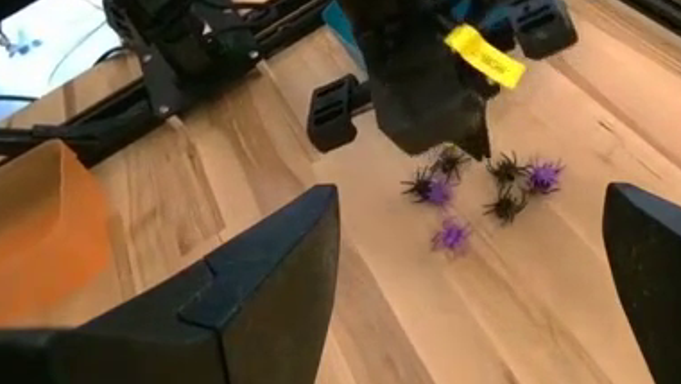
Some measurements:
Q1. Work out how far the gripper fingertips are from the dark spiky trinket at (508, 205). (in mm)
A1. 331 mm

